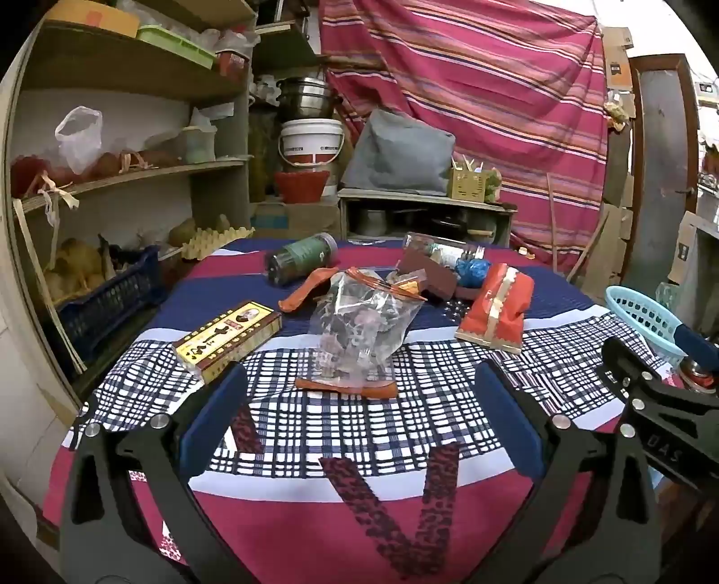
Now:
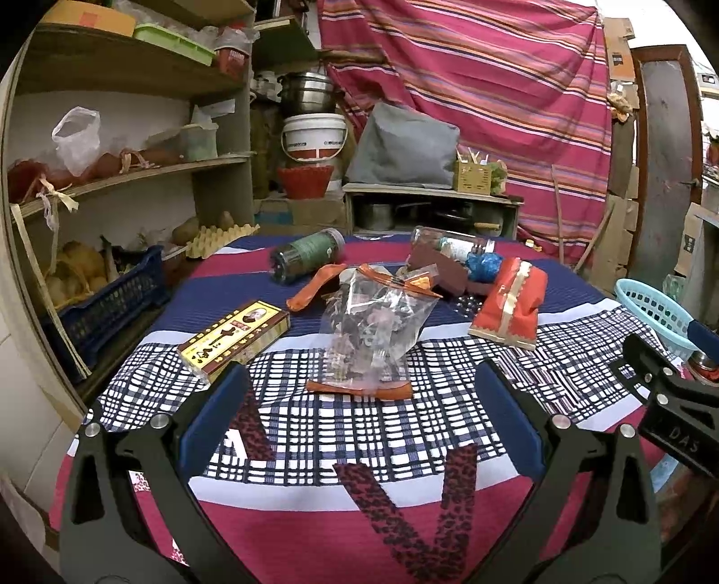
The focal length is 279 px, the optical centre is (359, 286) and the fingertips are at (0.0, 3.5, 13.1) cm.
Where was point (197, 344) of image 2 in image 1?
[192, 342]
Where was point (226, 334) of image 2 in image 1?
[220, 332]
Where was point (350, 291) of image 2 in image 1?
[338, 293]
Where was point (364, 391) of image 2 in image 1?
[350, 389]
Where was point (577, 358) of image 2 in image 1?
[562, 362]
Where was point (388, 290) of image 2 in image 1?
[375, 292]
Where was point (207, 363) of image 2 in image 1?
[201, 359]
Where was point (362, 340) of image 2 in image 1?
[349, 340]
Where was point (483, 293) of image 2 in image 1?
[470, 297]
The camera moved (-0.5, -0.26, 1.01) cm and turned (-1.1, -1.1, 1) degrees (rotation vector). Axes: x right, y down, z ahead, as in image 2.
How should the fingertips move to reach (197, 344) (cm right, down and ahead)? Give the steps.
In image 1: (192, 342)
Lens distortion: too large to triangulate
Estimated depth ≈ 23.7 cm
Right of the camera ≈ -15.9 cm
Down from the camera ≈ 5.8 cm
Offset = (right, down, depth) - fingertips = (-15.9, 5.8, 23.7) - (0.0, 3.5, 13.1) = (-15.9, 2.3, 10.6) cm
Would closing now pinch that exact spot? no
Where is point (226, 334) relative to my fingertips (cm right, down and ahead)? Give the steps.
In image 1: (220, 332)
Lens distortion: too large to triangulate
Estimated depth ≈ 25.5 cm
Right of the camera ≈ -13.4 cm
Down from the camera ≈ 4.9 cm
Offset = (right, down, depth) - fingertips = (-13.4, 4.9, 25.5) - (0.0, 3.5, 13.1) = (-13.4, 1.4, 12.4) cm
Would closing now pinch that exact spot? no
